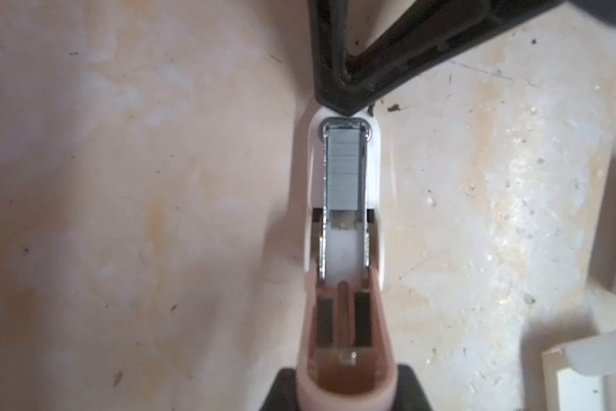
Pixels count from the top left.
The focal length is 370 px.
Q: Does the staples at pixel 347,162 lie within 1cm of the gripper's line of approach?
[a] Yes [b] No
A: b
Q: Which way does the stapler at pixel 343,263 have to go in the picture to reach the staples at pixel 347,162? Up or down?
[a] up [b] down
A: a
Q: Would going 10cm forward take the gripper's fingertips beyond the stapler at pixel 343,263?
[a] Yes [b] No
A: a
